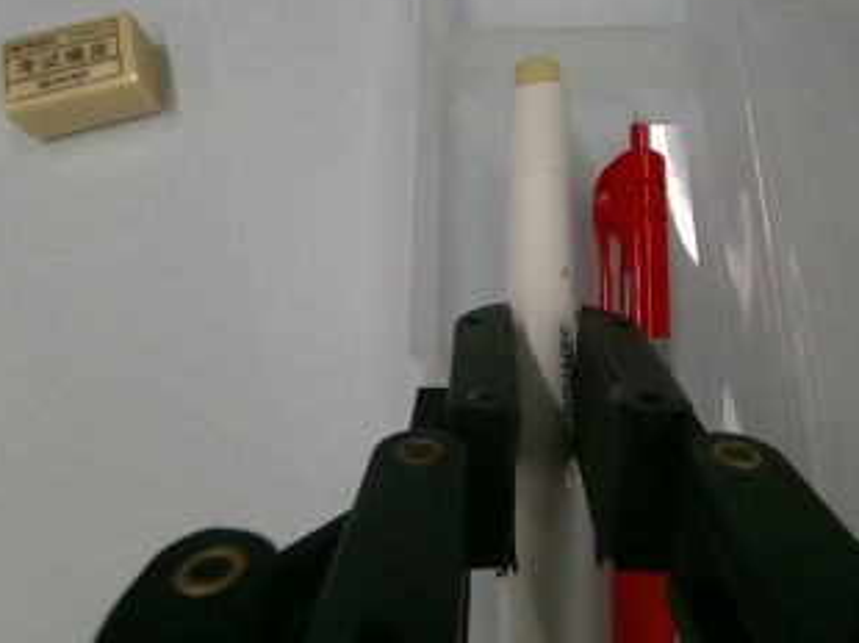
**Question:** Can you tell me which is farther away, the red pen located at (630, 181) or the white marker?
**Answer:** the red pen

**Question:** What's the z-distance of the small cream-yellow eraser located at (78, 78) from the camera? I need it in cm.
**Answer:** approx. 14.3 centimeters

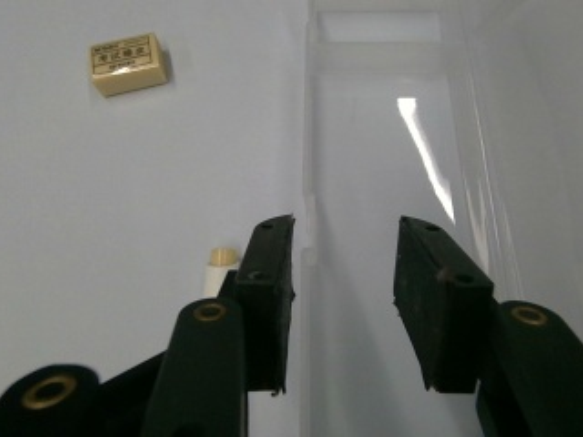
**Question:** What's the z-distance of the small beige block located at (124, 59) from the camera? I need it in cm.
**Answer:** approx. 18.6 centimeters

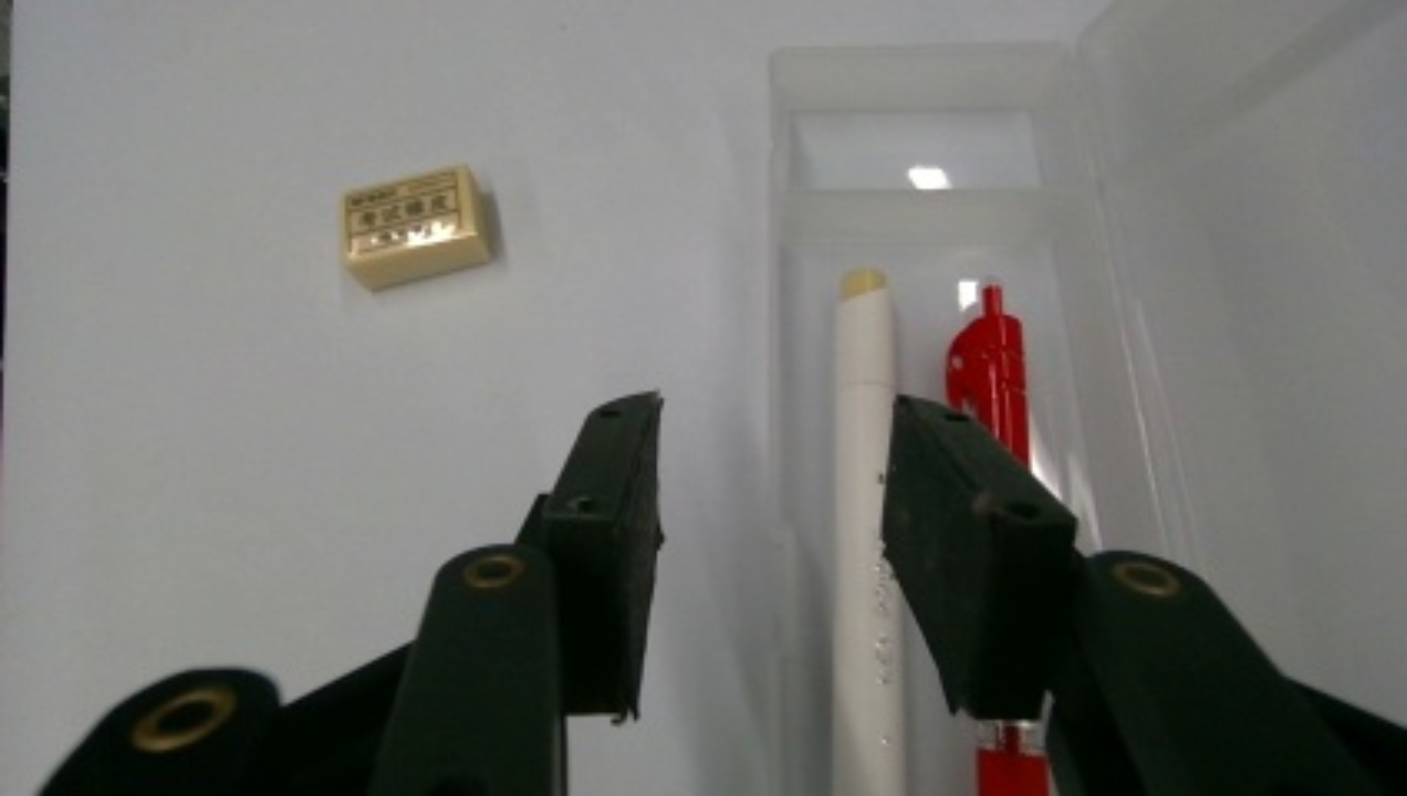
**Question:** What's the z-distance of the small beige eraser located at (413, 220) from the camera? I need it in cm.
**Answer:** approx. 17.2 centimeters

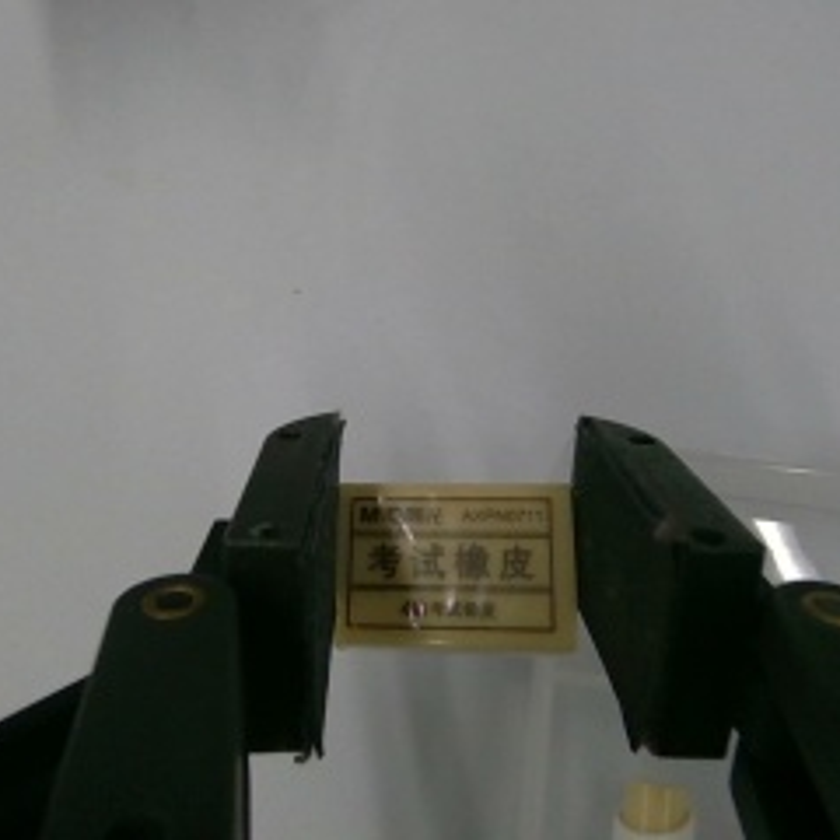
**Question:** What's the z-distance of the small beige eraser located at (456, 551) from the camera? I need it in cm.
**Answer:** approx. 8.5 centimeters

